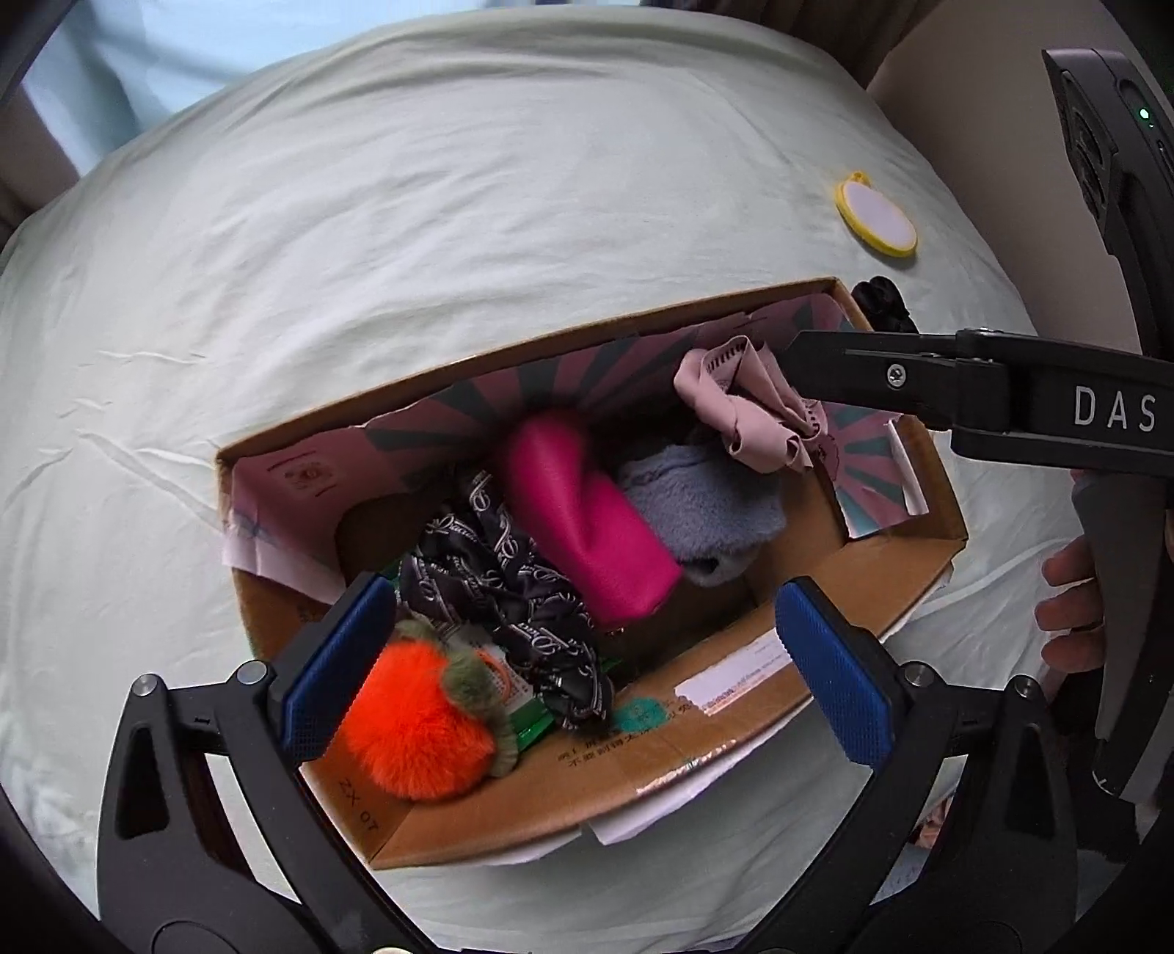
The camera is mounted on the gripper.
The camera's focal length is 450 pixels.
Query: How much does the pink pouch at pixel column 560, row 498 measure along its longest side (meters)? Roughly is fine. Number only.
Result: 0.10
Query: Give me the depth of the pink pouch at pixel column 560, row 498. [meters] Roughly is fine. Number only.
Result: 0.18
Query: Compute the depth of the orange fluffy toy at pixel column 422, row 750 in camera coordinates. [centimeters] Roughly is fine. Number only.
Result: 14
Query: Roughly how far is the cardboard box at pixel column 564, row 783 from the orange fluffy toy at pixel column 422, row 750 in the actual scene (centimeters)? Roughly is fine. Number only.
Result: 6
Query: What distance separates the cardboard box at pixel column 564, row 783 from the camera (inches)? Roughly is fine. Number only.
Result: 5
